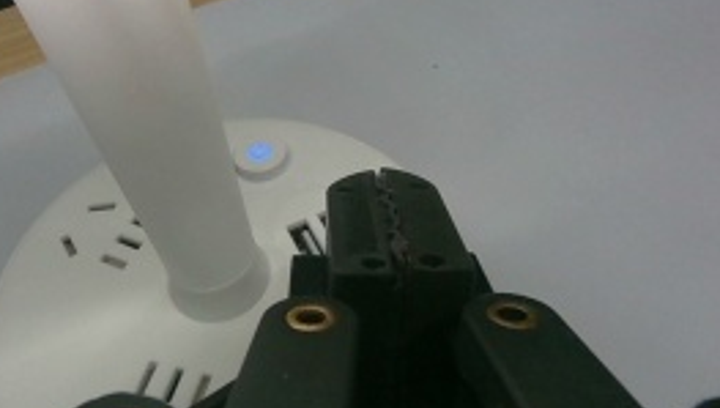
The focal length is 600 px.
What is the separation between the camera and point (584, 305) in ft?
0.55

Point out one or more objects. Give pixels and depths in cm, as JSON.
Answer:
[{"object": "small button", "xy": [255, 157], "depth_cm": 16.3}]

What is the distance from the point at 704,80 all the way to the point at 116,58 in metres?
0.22

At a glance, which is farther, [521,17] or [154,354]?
[521,17]

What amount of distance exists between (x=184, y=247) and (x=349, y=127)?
10.8cm

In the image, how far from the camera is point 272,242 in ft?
0.48

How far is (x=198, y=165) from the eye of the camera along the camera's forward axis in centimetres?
10.2

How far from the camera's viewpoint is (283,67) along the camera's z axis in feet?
0.78

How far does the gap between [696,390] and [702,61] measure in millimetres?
134

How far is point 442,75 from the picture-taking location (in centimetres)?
23.0

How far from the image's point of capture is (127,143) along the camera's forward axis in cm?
9.3

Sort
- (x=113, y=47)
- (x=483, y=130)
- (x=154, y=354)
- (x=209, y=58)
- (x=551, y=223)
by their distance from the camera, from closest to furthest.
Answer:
1. (x=113, y=47)
2. (x=154, y=354)
3. (x=551, y=223)
4. (x=483, y=130)
5. (x=209, y=58)

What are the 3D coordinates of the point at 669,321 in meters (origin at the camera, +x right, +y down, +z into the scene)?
(0.082, 0.032, 0.164)

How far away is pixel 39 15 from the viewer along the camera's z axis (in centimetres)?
7.5

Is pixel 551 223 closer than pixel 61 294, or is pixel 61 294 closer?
pixel 61 294

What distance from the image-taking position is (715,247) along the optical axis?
0.18m

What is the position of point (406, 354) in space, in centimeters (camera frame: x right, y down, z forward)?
(0.6, 1.9, 7.5)

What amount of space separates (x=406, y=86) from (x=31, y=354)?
0.509 ft
